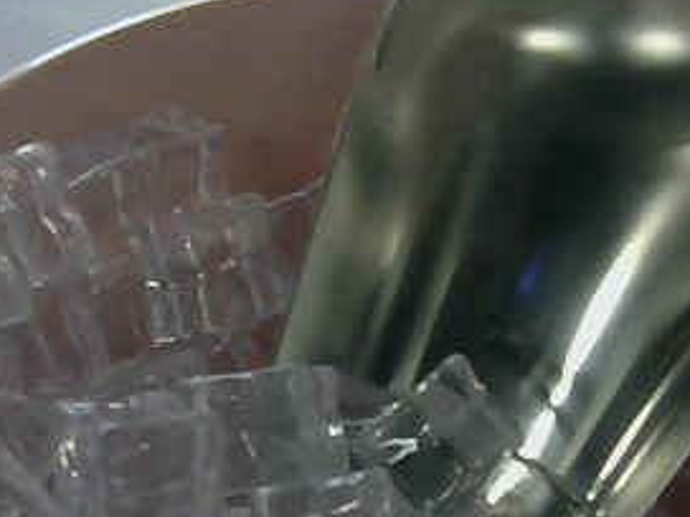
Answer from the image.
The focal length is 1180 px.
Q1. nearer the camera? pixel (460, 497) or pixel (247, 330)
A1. Pixel (460, 497).

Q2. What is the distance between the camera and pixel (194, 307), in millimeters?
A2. 244mm.

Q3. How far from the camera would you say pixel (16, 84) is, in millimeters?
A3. 227mm.

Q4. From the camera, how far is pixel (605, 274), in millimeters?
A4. 191mm.

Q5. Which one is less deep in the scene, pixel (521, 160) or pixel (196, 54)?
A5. Pixel (521, 160).

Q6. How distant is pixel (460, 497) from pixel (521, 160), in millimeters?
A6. 57mm.

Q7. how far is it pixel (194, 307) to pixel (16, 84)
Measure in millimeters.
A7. 56mm.

